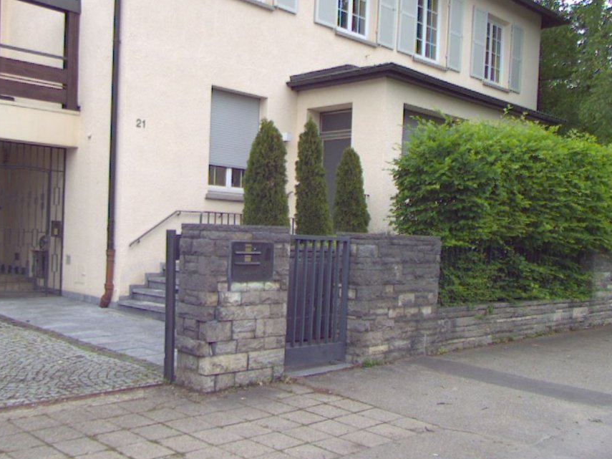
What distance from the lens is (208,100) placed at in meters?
12.1

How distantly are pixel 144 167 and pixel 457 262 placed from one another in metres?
4.92

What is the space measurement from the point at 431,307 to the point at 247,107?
5856mm

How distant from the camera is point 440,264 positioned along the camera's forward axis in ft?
29.1

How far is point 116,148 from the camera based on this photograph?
10.8m

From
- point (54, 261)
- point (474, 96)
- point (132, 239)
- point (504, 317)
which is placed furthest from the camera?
point (474, 96)

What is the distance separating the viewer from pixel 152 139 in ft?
36.7

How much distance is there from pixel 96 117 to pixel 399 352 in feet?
20.4

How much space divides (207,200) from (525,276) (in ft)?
16.8

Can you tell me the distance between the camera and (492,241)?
32.9 feet

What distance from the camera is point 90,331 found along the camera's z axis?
8617mm

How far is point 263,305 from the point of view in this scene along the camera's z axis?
654 centimetres

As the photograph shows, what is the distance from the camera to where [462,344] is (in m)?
9.33

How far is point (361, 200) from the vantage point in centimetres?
1158

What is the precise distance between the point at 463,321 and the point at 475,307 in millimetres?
333

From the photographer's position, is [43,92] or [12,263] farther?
[12,263]

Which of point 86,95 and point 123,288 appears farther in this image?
point 86,95

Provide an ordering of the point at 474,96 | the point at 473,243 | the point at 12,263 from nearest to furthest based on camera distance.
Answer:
the point at 473,243, the point at 12,263, the point at 474,96

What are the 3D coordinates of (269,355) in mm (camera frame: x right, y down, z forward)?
(-348, 1134, 6622)

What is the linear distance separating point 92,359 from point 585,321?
832 cm

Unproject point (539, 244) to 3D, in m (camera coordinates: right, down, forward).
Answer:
(3.48, 0.23, 11.42)

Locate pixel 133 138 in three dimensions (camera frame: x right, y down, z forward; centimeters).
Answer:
(-271, -137, 1090)

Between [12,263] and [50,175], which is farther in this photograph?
[12,263]
